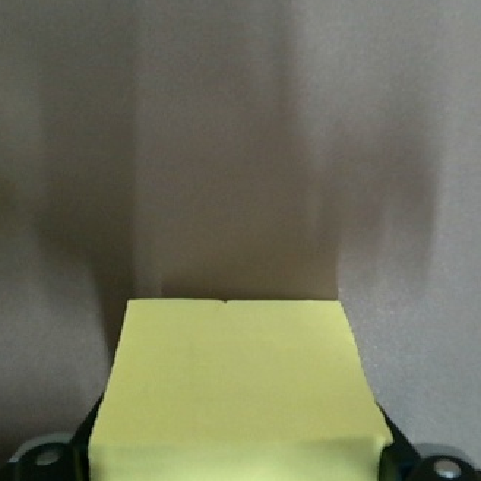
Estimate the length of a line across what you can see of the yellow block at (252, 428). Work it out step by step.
Actual span ≈ 5.9 cm
Edge pixels: (94, 428), (386, 428)
Span in the image = 386 − 94 = 292 px
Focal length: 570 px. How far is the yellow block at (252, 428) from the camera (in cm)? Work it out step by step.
Distance = focal length × actual span ÷ span in the image = 570 × 5.9 ÷ 292 = 11.5 cm
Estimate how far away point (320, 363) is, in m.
0.137
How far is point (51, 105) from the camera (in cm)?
14.9
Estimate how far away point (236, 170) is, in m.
0.156
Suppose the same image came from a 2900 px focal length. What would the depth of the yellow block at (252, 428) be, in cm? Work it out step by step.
Distance = focal length × actual span ÷ span in the image = 2900 × 5.9 ÷ 292 = 58.6 cm
